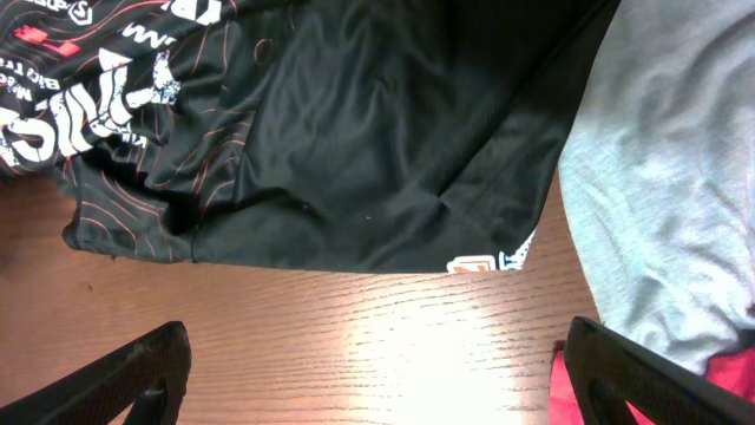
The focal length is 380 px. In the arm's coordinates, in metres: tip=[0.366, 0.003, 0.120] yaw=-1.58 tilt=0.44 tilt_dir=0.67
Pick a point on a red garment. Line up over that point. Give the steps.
Red garment: pixel (729, 373)
Spot straight below the gripper: (438, 252)
Offset right in the image: about 0.135 m
Offset up in the image: about -0.047 m
Image right, in the arm's axes = (cos(yaw), sin(yaw)) = (cos(-1.58), sin(-1.58)) = (-0.009, -1.000)
Image up, in the arm's axes = (-sin(yaw), cos(yaw)) = (1.000, -0.009)
Move = offset right * image right + offset up * image up = 0.135 * (-0.009, -1.000) + (-0.047) * (1.000, -0.009) = (-0.048, -0.135) m
Target = tip + move = (0.366, 0.003) + (-0.048, -0.135) = (0.318, -0.132) m
Distance to move = sqrt((-0.048)^2 + (-0.135)^2) = 0.143 m
Lined up to begin with (within 0.02 m)? 0.143 >= 0.02, so no
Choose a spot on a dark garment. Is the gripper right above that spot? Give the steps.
Dark garment: pixel (326, 135)
Spot straight below the gripper: (438, 252)
Offset right in the image: about -0.069 m
Offset up in the image: about 0.066 m
Image right, in the arm's axes = (cos(yaw), sin(yaw)) = (cos(-1.58), sin(-1.58)) = (-0.009, -1.000)
Image up, in the arm's axes = (-sin(yaw), cos(yaw)) = (1.000, -0.009)
Move = offset right * image right + offset up * image up = -0.069 * (-0.009, -1.000) + 0.066 * (1.000, -0.009) = (0.067, 0.068) m
Target = tip + move = (0.366, 0.003) + (0.067, 0.068) = (0.433, 0.071) m
Distance to move = sqrt(0.067^2 + 0.068^2) = 0.095 m
Lined up (within 0.02 m)? 0.095 >= 0.02, so no
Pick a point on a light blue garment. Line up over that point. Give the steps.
Light blue garment: pixel (656, 164)
Spot straight below the gripper: (438, 252)
Offset right in the image: about 0.104 m
Offset up in the image: about 0.049 m
Image right, in the arm's axes = (cos(yaw), sin(yaw)) = (cos(-1.58), sin(-1.58)) = (-0.009, -1.000)
Image up, in the arm's axes = (-sin(yaw), cos(yaw)) = (1.000, -0.009)
Move = offset right * image right + offset up * image up = 0.104 * (-0.009, -1.000) + 0.049 * (1.000, -0.009) = (0.048, -0.104) m
Target = tip + move = (0.366, 0.003) + (0.048, -0.104) = (0.414, -0.101) m
Distance to move = sqrt(0.048^2 + (-0.104)^2) = 0.115 m
Lined up to begin with (within 0.02 m)? 0.115 >= 0.02, so no
